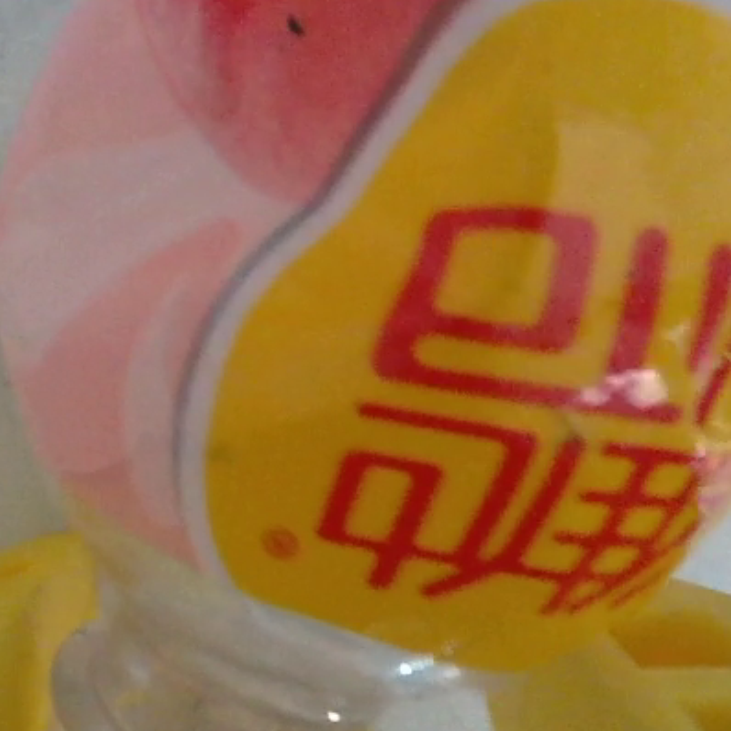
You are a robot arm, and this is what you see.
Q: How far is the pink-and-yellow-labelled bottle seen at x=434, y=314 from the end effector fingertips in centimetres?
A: 5.6 cm
